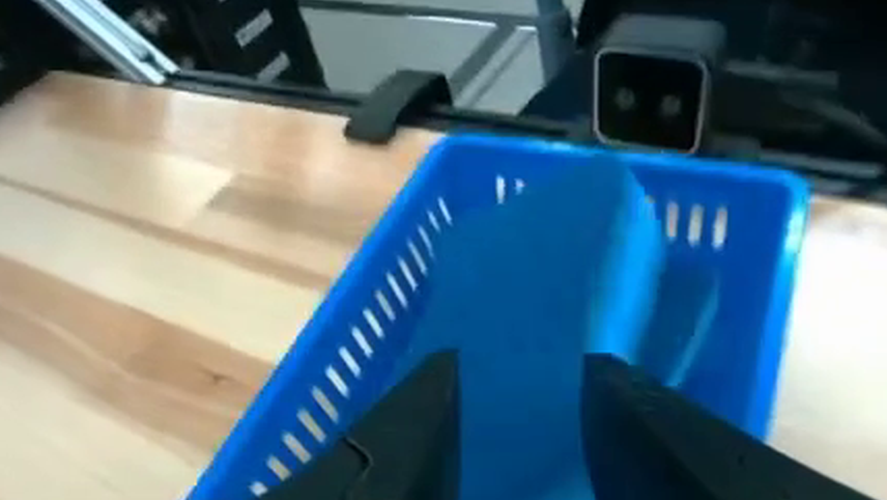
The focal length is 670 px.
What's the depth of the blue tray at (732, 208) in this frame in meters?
0.189 m.

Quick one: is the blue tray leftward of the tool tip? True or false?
False.

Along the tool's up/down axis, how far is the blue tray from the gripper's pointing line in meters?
Up by 0.007 m.

